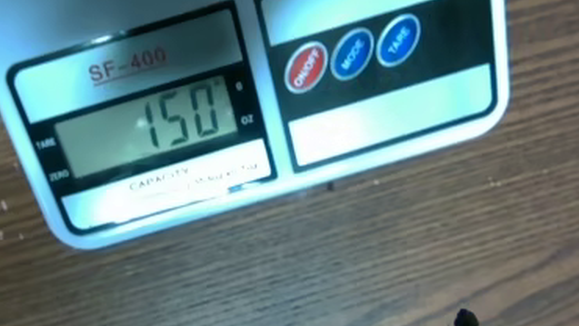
Check if the spot at pixel (391, 196) is closer to camera than the display at (176, 121). Answer: no
Which of the spot at pixel (182, 229) and the spot at pixel (28, 58) is at the front, depth-wise? Answer: Measured from the camera, the closer of the spot at pixel (182, 229) and the spot at pixel (28, 58) is the spot at pixel (28, 58).
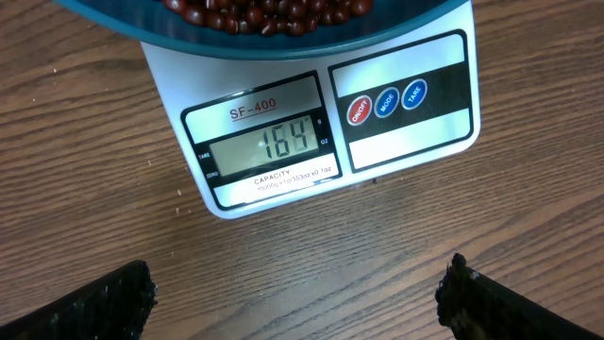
Check if the spot at pixel (329, 275) is closer to camera than the scale at (406, 142). Answer: no
